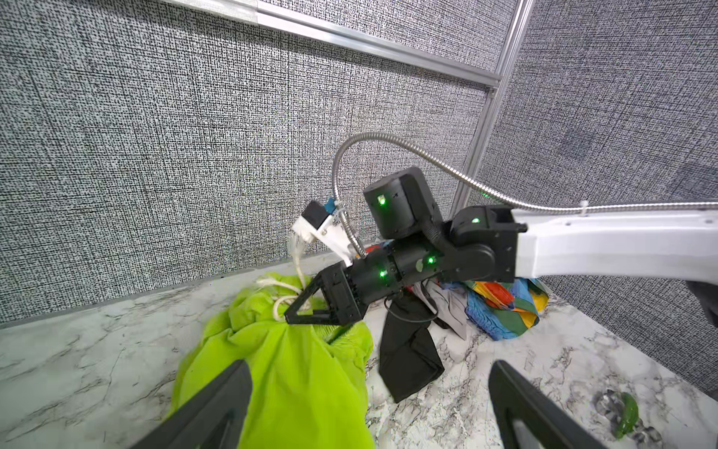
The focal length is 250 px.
Question: Please identify which of point (109,111) and point (590,245) is nearest the camera.
Answer: point (590,245)

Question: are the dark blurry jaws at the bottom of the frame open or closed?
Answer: Open, jaws spread apart

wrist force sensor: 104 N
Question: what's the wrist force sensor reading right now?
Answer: The wrist force sensor reads 104 N.

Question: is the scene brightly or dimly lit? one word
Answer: Brightly

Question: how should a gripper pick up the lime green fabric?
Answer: Pinch a raised fold and lift slowly so it doesn't snag or slip.

